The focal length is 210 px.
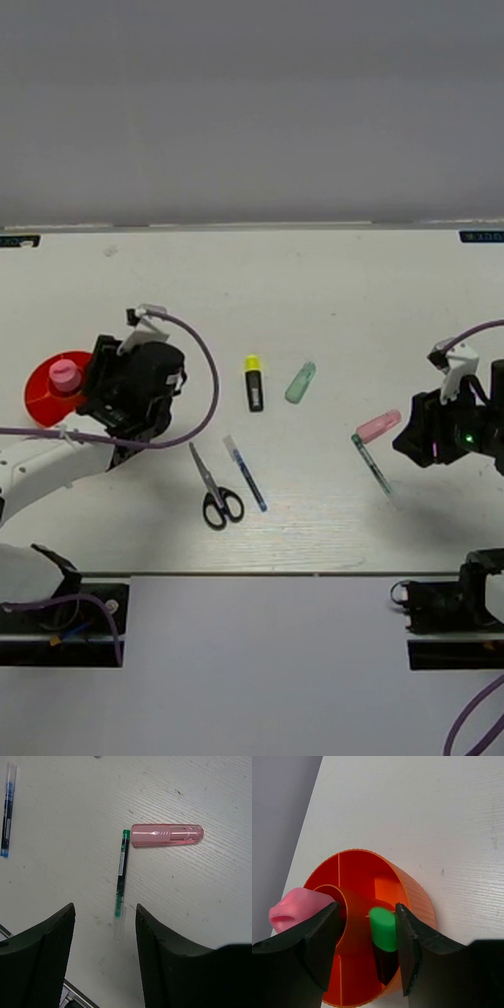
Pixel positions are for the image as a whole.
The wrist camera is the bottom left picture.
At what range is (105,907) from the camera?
0.277 metres

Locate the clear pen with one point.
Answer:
(121, 876)

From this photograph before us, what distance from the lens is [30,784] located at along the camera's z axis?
0.982 feet

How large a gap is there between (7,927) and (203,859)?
0.992 ft

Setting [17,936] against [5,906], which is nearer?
[17,936]

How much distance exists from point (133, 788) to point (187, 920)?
18.1 cm

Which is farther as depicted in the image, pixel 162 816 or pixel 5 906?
pixel 5 906

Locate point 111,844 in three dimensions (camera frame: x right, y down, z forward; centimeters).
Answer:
(-1.9, -5.0, 27.4)

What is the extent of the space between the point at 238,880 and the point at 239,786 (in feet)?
0.351

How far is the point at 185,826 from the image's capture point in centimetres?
24.7

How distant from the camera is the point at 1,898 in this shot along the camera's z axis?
0.314 meters

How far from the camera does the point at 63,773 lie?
288 millimetres

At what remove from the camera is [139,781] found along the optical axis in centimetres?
26.5

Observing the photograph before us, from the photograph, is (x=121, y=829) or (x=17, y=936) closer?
(x=17, y=936)

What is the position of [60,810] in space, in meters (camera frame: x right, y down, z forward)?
(-0.094, -0.103, 0.290)

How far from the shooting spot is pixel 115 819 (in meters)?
0.272

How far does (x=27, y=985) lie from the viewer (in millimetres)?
64

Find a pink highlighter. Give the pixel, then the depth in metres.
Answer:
[166, 835], 0.248 metres

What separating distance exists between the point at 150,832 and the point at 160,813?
0.099 ft
